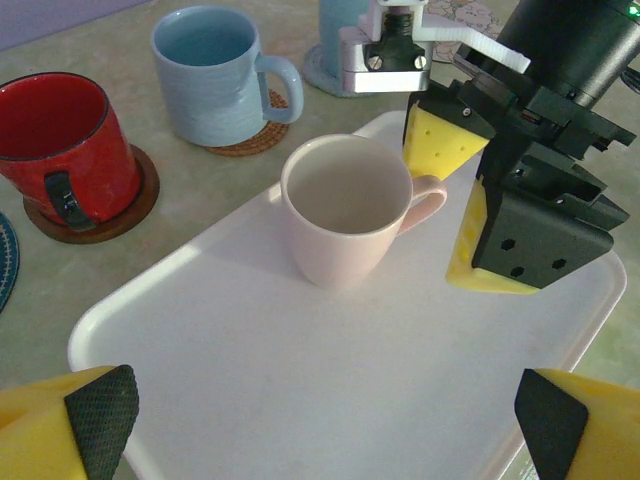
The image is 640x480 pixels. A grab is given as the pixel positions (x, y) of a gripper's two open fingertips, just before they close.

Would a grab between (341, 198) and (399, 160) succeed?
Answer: Yes

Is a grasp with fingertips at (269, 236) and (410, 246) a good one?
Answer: Yes

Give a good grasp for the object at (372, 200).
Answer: [[275, 193], [408, 217]]

